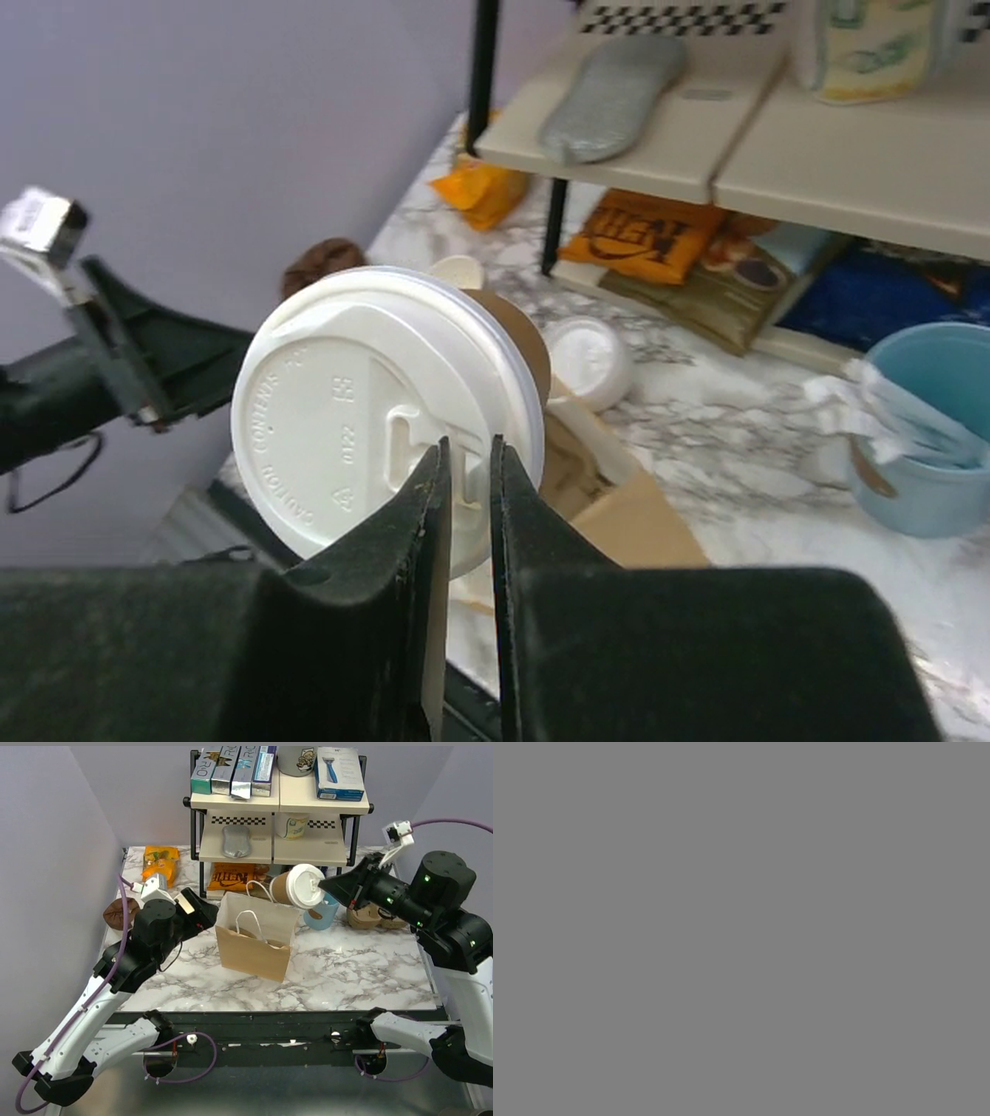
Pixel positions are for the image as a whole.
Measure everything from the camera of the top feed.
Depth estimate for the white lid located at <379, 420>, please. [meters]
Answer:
~0.154 meters
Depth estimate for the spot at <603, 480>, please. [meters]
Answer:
~0.556 meters
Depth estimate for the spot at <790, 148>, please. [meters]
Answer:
~0.417 meters
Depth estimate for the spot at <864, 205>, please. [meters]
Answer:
~0.374 meters
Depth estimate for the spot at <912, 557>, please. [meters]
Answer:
~0.473 meters
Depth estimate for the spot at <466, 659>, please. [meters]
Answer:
~0.589 meters
